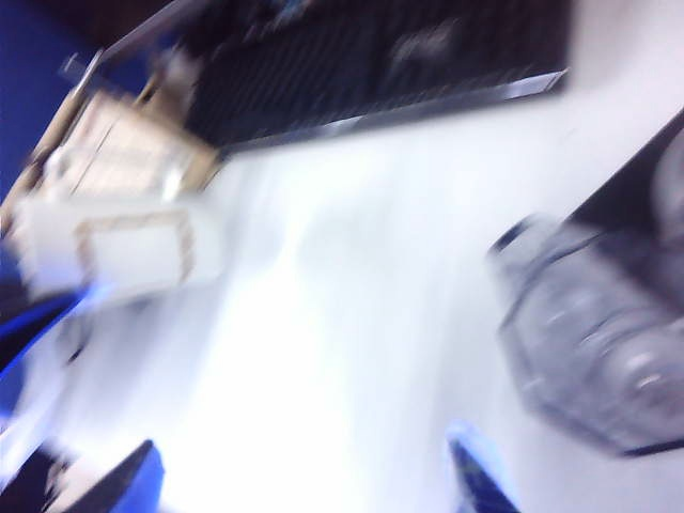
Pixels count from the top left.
Input: Say how far the surface at <83, 121> is from the surface at <364, 466>.
Output: 16.7 inches.
Input: Is the surface at <367, 153> more in the foreground than the surface at <364, 466>? Reply YES or NO.
Output: NO.
Input: What's the distance to the surface at <265, 264> from the camera position?
Output: 17.8 inches.
Input: Roughly how far is the surface at <367, 153> from the surface at <243, 362> in the actual scene?
Output: 8.3 inches.
Input: Looking at this photo, what's the depth of the surface at <363, 477>?
Output: 12.4 inches.
